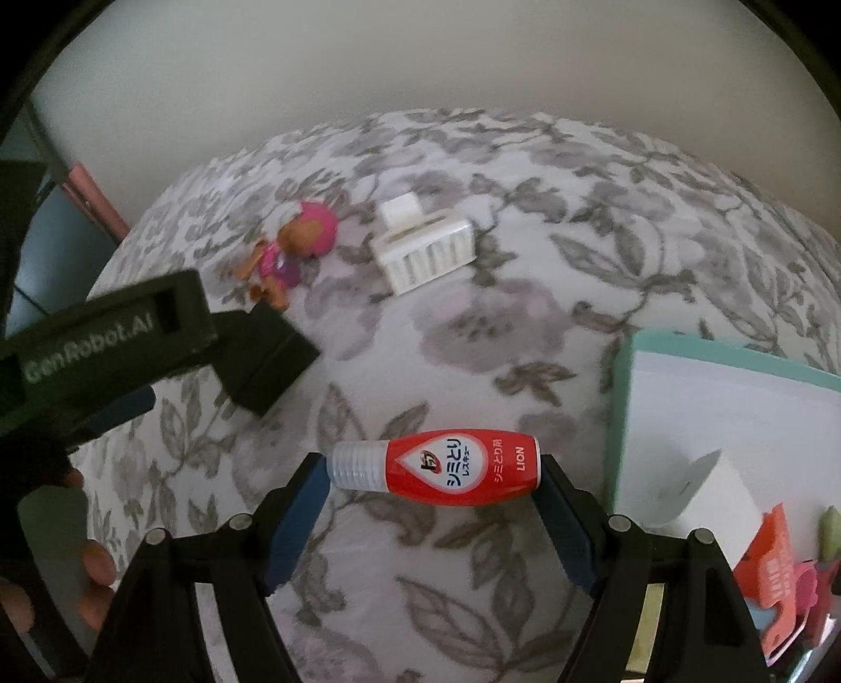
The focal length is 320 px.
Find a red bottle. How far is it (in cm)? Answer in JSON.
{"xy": [445, 465], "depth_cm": 10.3}
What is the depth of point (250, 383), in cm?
14.1
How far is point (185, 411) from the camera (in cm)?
17.6
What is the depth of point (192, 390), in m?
0.182
